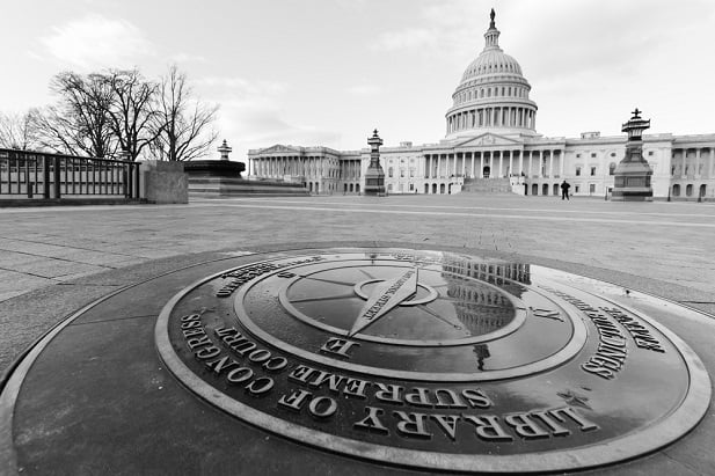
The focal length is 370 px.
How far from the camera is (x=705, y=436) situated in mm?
1165

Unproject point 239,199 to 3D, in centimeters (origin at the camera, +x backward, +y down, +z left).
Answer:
(-2358, -242, 747)

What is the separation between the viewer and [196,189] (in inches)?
1107

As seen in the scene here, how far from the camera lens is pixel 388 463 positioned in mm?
1035

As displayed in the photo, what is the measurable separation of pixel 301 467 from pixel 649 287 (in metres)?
3.24

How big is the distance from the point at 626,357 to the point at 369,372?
118 centimetres

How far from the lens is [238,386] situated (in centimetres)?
141

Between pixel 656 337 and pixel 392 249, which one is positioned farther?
pixel 392 249

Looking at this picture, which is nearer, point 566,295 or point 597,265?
point 566,295

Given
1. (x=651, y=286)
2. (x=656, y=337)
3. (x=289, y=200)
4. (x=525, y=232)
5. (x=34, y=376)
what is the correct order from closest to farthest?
(x=34, y=376) < (x=656, y=337) < (x=651, y=286) < (x=525, y=232) < (x=289, y=200)

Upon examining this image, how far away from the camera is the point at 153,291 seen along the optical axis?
2.61 meters

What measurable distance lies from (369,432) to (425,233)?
5621mm

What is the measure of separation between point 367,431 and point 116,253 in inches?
162

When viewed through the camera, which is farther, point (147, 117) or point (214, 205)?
point (147, 117)

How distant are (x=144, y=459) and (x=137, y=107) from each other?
44882 mm

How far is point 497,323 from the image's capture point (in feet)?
6.57

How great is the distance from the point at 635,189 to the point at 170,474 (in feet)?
116

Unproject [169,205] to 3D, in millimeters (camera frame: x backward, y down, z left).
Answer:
(-13781, -1199, 6935)

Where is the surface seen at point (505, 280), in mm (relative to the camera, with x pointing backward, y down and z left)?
(-2984, 343, -1187)

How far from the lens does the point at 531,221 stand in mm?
9625

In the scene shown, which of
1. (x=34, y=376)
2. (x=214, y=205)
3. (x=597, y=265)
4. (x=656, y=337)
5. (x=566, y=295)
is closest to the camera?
(x=34, y=376)

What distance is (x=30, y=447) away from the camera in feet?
3.49

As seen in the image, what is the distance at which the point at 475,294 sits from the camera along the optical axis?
2562mm
